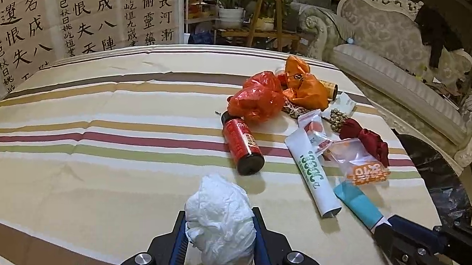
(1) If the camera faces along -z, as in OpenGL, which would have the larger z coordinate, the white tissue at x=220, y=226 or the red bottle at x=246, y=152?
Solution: the white tissue
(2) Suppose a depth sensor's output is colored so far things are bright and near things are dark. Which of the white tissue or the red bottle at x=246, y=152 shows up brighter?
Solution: the red bottle
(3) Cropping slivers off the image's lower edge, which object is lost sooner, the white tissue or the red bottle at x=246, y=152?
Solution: the white tissue
